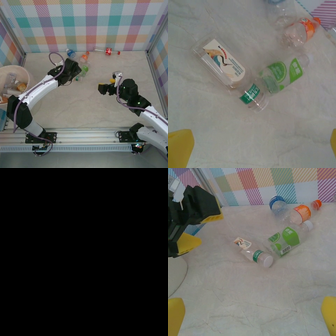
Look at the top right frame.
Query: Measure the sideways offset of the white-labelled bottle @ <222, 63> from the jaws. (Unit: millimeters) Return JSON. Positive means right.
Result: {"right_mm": -62}
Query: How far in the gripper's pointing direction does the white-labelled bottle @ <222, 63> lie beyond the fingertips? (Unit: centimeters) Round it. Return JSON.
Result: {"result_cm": 15}
